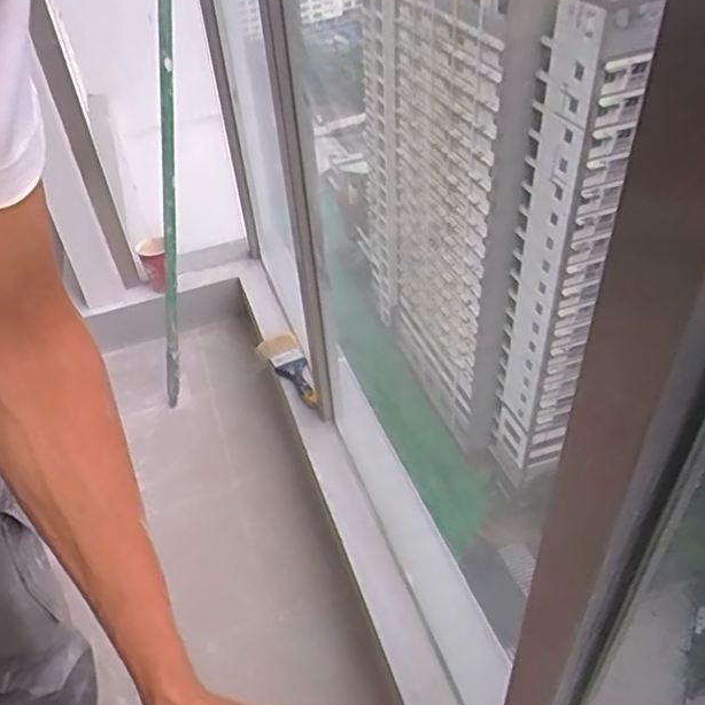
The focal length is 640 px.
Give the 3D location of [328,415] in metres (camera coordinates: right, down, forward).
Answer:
(-0.048, 0.120, 1.220)

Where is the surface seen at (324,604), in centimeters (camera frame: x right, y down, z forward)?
(-5.1, 43.6, 109.6)

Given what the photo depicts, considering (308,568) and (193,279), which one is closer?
(308,568)

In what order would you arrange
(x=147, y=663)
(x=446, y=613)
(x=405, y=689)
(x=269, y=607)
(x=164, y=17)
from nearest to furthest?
(x=147, y=663) → (x=405, y=689) → (x=446, y=613) → (x=269, y=607) → (x=164, y=17)

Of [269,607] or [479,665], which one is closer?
[479,665]

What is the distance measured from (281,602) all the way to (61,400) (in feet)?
2.891

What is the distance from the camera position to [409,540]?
3.438ft

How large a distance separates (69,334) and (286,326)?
116.2cm

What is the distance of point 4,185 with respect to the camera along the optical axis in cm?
26.5

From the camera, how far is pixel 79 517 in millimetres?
348

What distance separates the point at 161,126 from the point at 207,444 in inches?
26.76

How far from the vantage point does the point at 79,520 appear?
0.348 m

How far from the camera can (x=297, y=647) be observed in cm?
104.7

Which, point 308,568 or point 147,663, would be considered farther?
point 308,568

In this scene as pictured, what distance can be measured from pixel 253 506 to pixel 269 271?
25.61 inches

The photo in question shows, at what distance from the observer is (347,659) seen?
1.011 metres

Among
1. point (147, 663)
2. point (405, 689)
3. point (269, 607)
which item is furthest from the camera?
point (269, 607)

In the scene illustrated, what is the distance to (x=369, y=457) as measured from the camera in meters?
1.163

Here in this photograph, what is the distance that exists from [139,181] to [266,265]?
0.393 m

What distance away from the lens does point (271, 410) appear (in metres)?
1.451

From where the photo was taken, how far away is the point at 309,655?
3.386 feet

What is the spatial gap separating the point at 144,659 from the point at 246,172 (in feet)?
4.515

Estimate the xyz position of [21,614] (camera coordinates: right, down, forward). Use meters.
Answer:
(-0.317, 0.251, 0.577)
